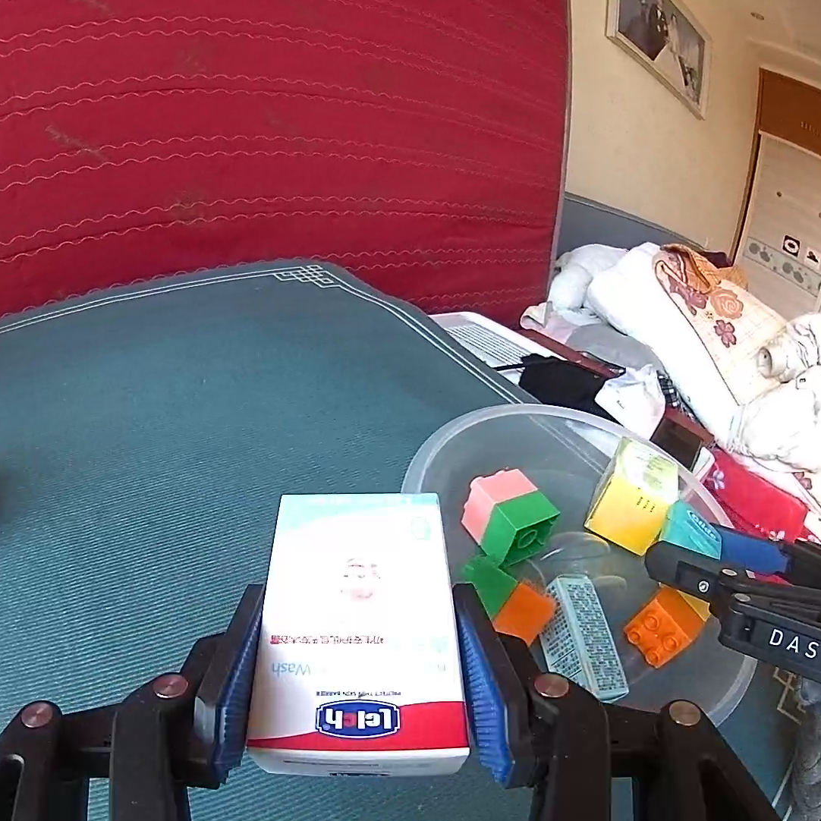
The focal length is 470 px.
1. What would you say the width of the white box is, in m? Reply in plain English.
The estimated width of the white box is 0.044 m.
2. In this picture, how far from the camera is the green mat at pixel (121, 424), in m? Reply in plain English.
The camera sees the green mat at a depth of 0.292 m.
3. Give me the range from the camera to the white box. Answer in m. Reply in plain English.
The distance between the lens and the white box is 0.101 m.
